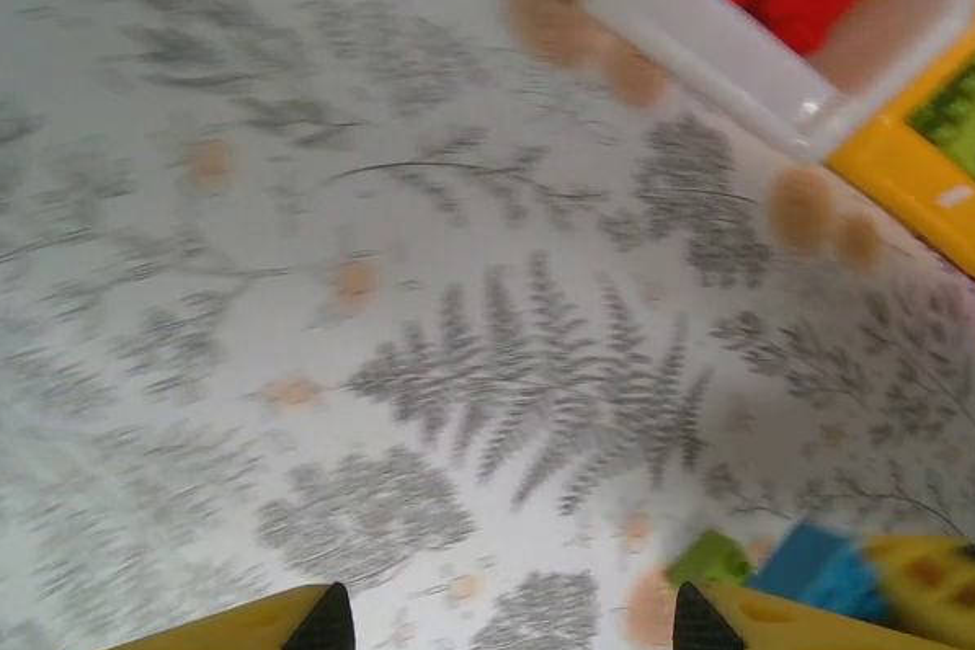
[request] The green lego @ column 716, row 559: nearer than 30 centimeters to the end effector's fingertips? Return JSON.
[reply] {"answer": true}
